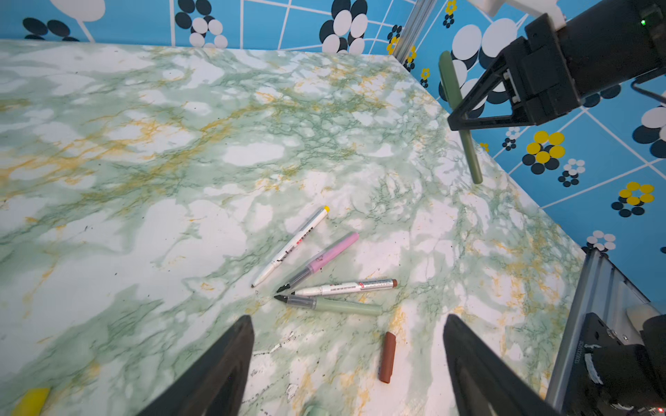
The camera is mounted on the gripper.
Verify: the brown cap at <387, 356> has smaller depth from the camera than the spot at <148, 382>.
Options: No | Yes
No

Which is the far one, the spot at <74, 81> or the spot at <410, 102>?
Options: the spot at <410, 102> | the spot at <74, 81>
the spot at <410, 102>

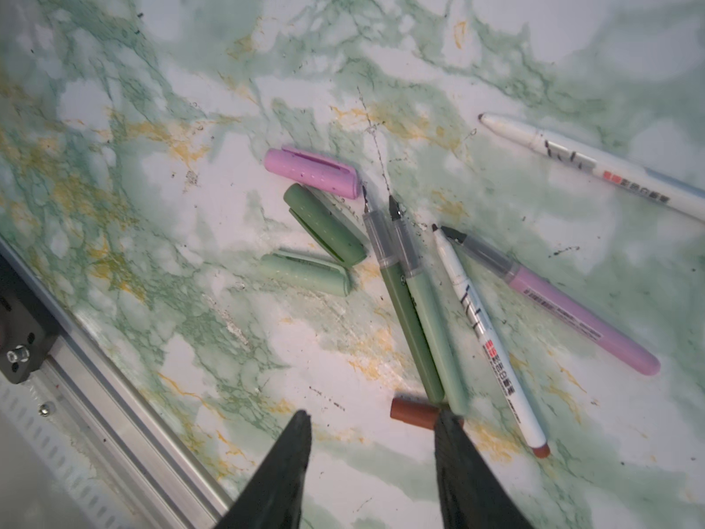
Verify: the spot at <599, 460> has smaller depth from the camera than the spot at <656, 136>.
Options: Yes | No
No

